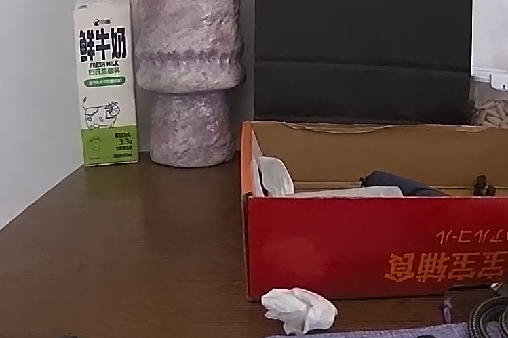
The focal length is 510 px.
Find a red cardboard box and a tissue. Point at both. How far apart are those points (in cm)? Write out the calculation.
Red cardboard box: pixel (340, 248), depth ≈ 30.0 cm
Tissue: pixel (303, 310), depth ≈ 27.2 cm
Offset in the image plane ≈ 4.1 cm
Depth offset = 30.0 − 27.2 = 2.8 cm
Distance = √(offset in the image plane² + depth offset²) = √(4.1² + 2.8²) = 5.0 cm
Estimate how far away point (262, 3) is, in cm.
53.6
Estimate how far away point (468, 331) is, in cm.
25.4
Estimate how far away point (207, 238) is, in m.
0.415
